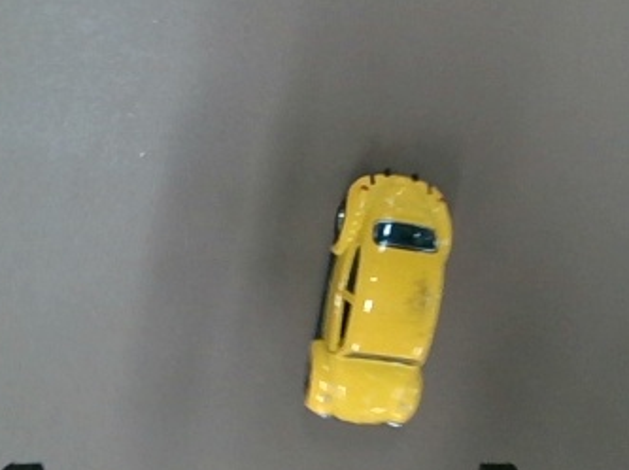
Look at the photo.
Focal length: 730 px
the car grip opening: 45 mm
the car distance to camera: 280 mm
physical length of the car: 103 mm
